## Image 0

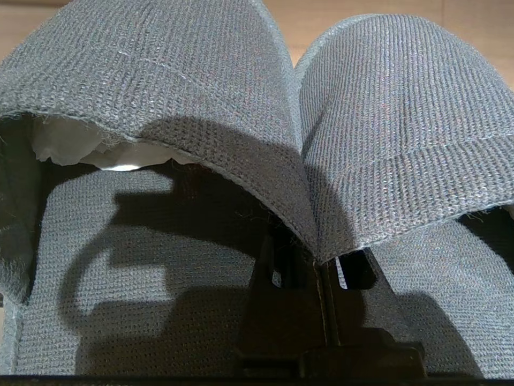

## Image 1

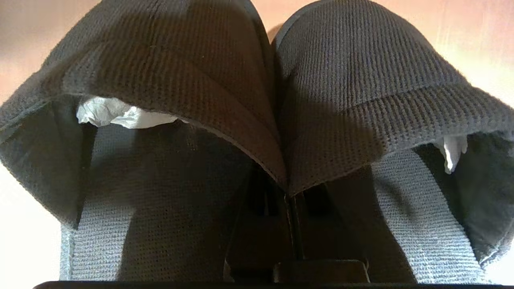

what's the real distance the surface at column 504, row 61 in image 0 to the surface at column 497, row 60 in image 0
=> 0.013 metres
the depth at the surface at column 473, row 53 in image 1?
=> 0.274 metres
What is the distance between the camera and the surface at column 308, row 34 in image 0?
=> 0.591 metres
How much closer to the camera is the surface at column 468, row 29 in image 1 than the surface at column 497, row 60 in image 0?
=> 0.302 metres
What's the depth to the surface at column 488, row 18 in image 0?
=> 0.576 metres
